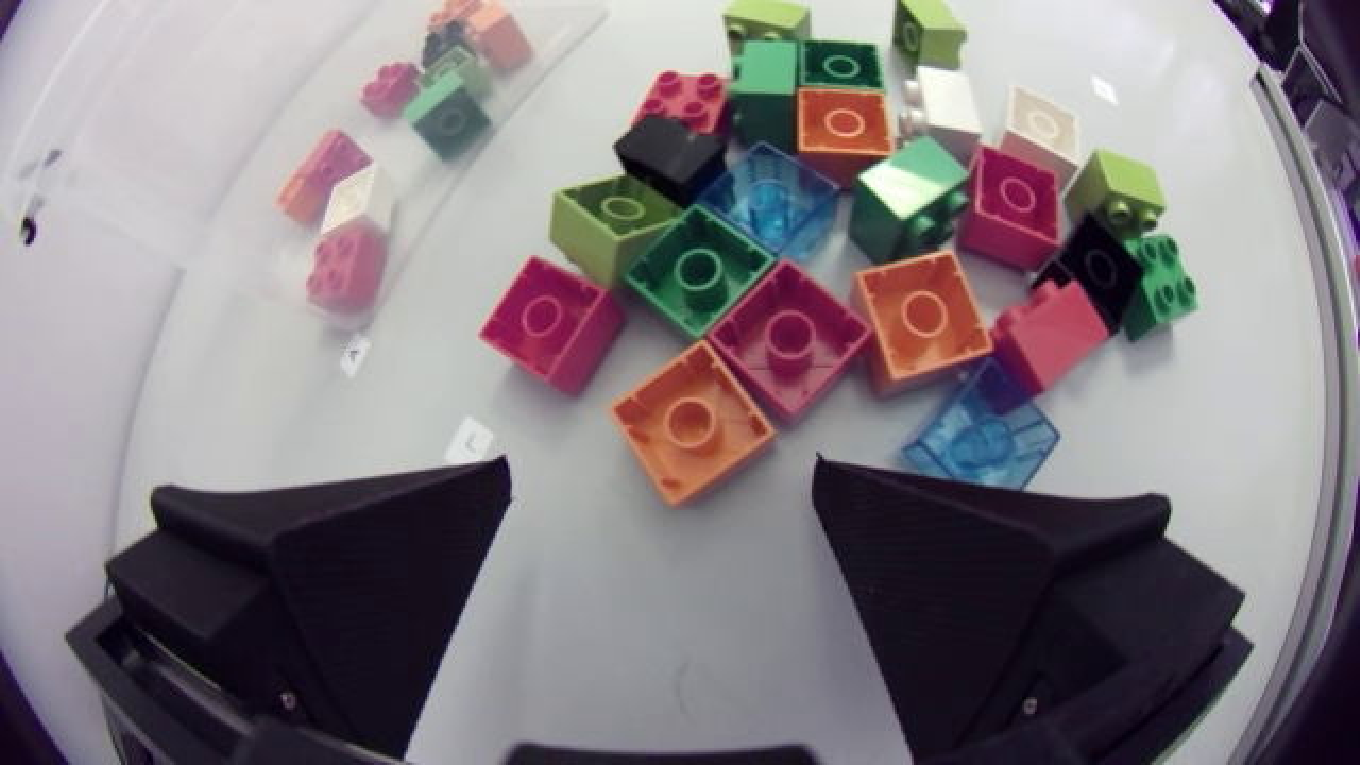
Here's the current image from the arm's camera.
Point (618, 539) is 0.000 m above the table.
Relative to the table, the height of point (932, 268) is 0.021 m.
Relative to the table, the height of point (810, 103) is 0.020 m.
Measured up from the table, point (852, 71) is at 0.017 m.
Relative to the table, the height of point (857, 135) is 0.021 m.
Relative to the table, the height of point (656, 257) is 0.020 m.
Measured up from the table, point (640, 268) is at 0.021 m.
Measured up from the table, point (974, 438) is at 0.021 m.
